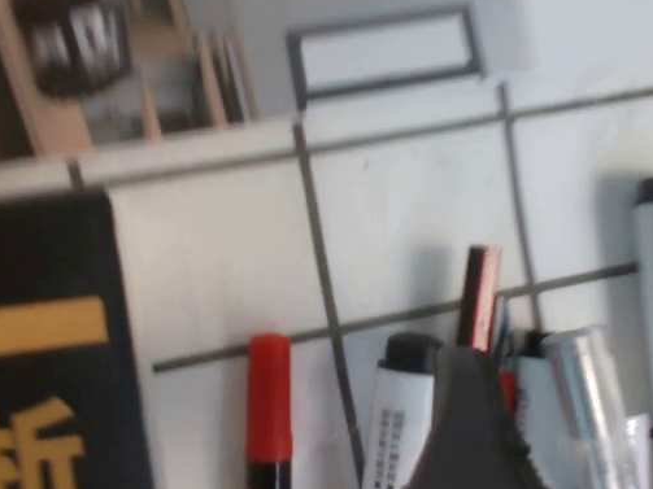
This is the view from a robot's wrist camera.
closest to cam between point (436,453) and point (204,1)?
Point (436,453) is closest.

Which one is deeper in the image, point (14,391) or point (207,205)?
Point (207,205) is the more distant one.

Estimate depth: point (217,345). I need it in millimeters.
The depth is 164 mm.

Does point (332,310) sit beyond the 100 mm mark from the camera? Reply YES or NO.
YES

